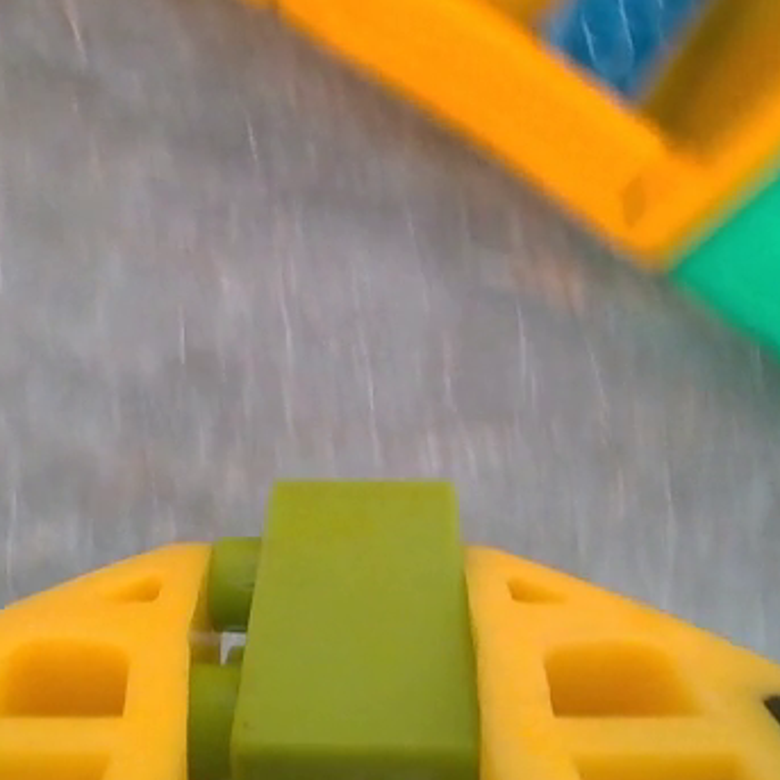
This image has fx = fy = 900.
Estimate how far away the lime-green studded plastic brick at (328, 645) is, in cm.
7.2
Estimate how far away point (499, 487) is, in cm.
24.6
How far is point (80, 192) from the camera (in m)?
0.24
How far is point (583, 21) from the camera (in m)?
0.24
